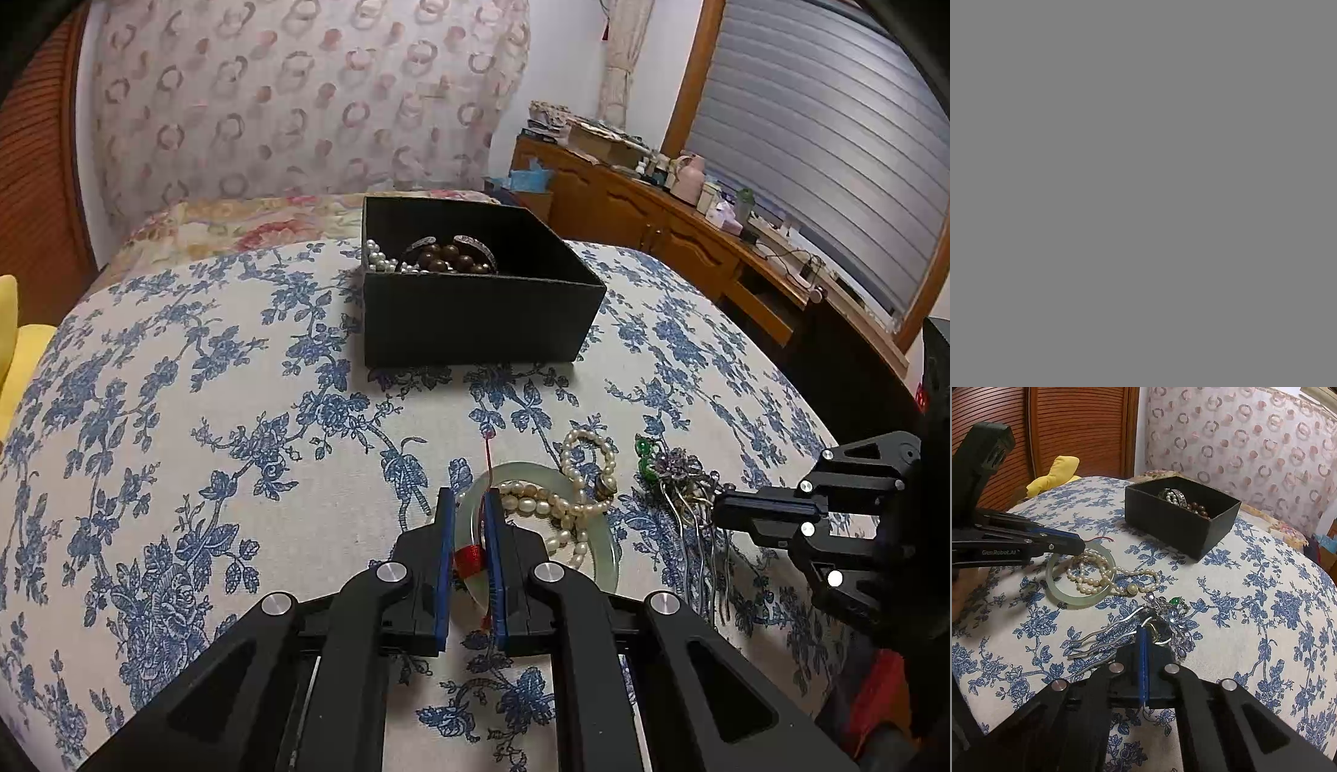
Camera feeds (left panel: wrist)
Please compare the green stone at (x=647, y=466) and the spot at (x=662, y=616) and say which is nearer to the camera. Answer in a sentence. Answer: Between the green stone at (x=647, y=466) and the spot at (x=662, y=616), the one more in the foreground is the spot at (x=662, y=616).
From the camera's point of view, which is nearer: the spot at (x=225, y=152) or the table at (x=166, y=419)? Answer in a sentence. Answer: Of the spot at (x=225, y=152) and the table at (x=166, y=419), nearest the camera position is the table at (x=166, y=419).
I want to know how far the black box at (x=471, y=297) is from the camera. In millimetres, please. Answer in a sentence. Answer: Seen from the camera, the black box at (x=471, y=297) lies at a depth of 178 mm.
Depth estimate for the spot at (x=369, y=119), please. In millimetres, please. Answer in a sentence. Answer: In camera coordinates, the spot at (x=369, y=119) has a depth of 1524 mm.
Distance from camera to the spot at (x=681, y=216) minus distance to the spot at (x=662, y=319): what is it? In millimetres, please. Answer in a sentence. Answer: Behind the spot at (x=662, y=319), at a greater camera distance, sits the spot at (x=681, y=216), by 880 mm.
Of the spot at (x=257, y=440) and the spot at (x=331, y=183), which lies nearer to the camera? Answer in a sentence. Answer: Of the spot at (x=257, y=440) and the spot at (x=331, y=183), the camera is closer to the spot at (x=257, y=440).
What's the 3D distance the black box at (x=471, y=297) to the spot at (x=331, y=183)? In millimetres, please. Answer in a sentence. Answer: The direct distance between the black box at (x=471, y=297) and the spot at (x=331, y=183) works out to 2007 mm.
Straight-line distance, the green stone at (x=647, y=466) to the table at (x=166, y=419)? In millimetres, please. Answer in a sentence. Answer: Between the green stone at (x=647, y=466) and the table at (x=166, y=419), the distance is 252 mm.
